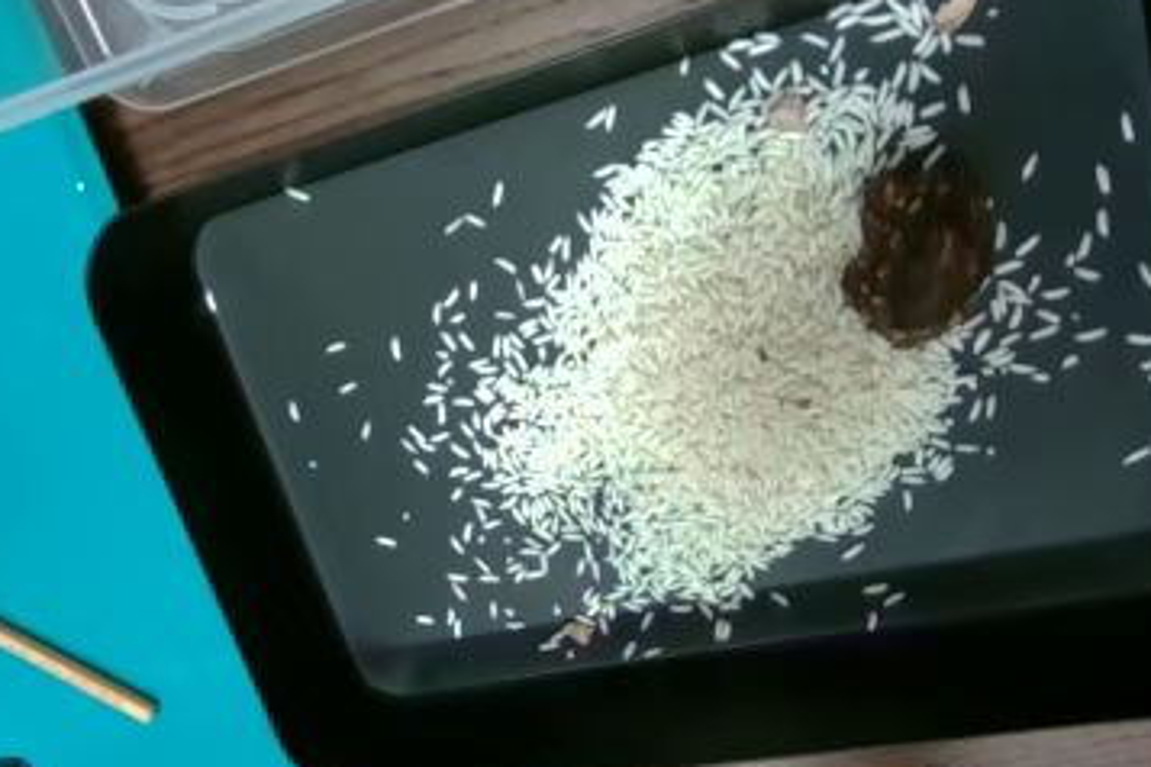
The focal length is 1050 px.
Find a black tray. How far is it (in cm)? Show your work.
Pixel: (1123, 588)
Edge pixels: (653, 35), (890, 740)
Apparent size = sqrt((890 - 653)^2 + (740 - 35)^2) = 744 px
True size ≈ 19.7 cm
Depth = focal length * true size / apparent size = 1050 * 19.7 / 744 = 27.8 cm
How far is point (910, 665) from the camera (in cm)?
29.3
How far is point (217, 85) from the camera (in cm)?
29.1
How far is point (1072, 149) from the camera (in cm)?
24.3
